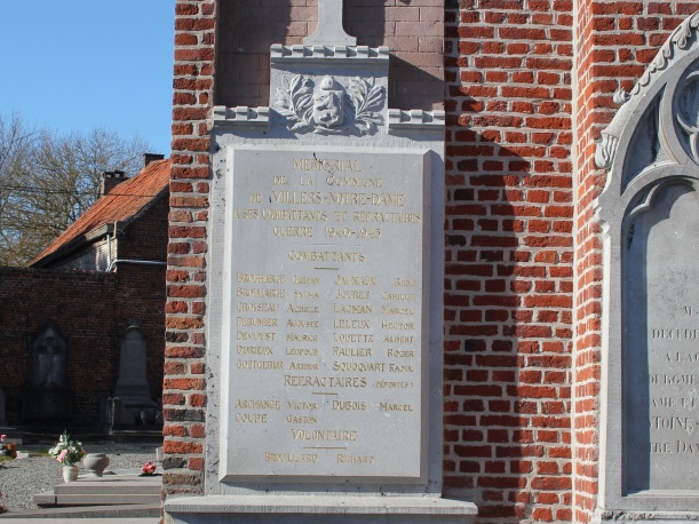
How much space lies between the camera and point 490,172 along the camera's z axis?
21.1ft

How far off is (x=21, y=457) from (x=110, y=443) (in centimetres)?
415

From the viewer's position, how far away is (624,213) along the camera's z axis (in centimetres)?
587

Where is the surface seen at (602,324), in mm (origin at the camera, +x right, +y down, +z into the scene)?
(1265, 312, 5835)

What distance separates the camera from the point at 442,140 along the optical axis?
6.36m

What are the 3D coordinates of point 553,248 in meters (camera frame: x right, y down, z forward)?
(1.11, -0.07, 6.38)

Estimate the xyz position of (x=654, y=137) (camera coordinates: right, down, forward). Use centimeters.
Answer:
(157, -64, 598)

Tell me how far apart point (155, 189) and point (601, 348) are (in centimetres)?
3392

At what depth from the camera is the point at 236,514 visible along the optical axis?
602cm

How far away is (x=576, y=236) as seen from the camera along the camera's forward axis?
6.33 metres

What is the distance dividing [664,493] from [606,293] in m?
1.02

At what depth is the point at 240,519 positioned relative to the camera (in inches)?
237

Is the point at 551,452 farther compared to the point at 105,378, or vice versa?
the point at 105,378

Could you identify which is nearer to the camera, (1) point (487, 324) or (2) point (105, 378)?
(1) point (487, 324)

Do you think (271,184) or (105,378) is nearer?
(271,184)

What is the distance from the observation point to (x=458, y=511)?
5956mm

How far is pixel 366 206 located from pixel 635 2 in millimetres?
1802

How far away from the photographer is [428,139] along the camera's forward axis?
6363 mm

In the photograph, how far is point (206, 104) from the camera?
6.41 meters

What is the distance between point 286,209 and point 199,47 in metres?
1.05

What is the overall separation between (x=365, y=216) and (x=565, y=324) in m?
1.24
